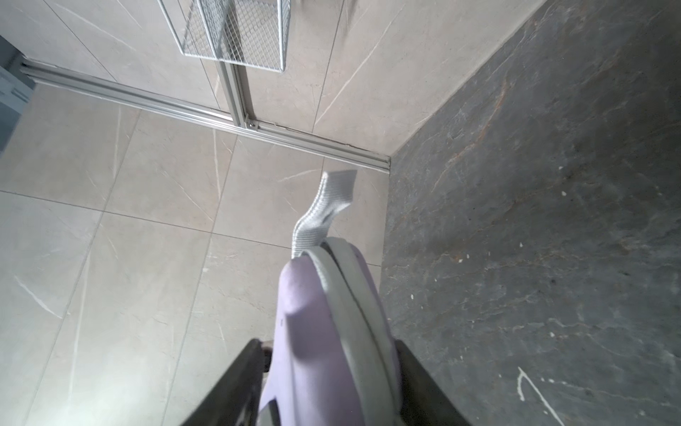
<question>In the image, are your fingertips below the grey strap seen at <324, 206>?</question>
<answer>Yes.</answer>
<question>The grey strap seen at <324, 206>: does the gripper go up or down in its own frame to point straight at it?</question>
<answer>Move the gripper up.</answer>
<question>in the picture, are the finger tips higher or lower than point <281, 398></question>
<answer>In the picture, the finger tips appear higher than point <281, 398>.</answer>
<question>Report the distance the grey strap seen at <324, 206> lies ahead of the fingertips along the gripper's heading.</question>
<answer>Looks like 16 mm.</answer>
